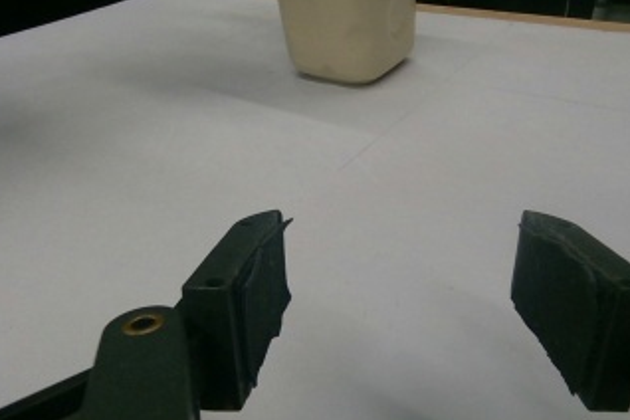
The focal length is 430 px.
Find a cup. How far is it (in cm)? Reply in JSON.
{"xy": [347, 32], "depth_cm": 28.1}
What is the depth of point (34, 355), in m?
0.156
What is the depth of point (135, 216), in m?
0.214
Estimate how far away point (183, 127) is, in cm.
28.4
